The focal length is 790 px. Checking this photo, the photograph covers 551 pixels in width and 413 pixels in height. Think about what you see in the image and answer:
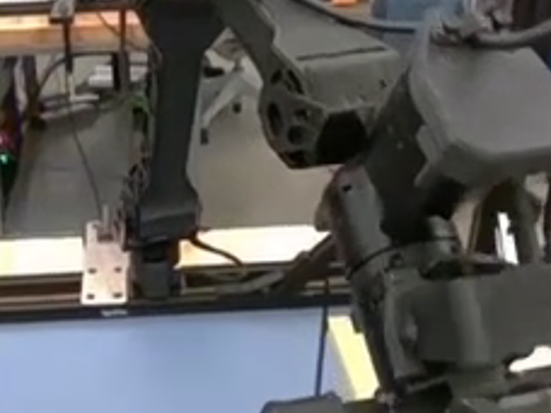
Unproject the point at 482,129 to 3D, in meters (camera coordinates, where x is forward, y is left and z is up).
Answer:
(0.331, -0.079, 0.029)

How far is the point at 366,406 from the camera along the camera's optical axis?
0.378 meters

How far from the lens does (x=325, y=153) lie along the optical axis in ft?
1.415

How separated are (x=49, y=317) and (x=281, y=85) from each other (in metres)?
0.554

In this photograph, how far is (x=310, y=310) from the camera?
937 millimetres

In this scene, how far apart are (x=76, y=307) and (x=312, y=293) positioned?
10.98 inches

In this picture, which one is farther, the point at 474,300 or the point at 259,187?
the point at 259,187

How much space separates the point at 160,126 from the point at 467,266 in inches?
15.04

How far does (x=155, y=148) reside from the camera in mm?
703

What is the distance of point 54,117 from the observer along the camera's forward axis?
3138mm

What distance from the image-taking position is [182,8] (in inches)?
23.02

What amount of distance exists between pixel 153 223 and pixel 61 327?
196 mm

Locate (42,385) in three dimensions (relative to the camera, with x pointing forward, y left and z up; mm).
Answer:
(784, 244, -187)

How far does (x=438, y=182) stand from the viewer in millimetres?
347

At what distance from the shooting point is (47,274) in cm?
95.8

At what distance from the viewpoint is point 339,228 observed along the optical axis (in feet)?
1.330

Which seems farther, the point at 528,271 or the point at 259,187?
the point at 259,187

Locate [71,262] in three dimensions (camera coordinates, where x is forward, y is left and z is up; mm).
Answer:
(987, 264, -71)

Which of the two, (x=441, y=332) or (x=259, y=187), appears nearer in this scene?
(x=441, y=332)

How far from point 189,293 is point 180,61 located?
0.359 m

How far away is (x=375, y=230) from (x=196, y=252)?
0.633 m
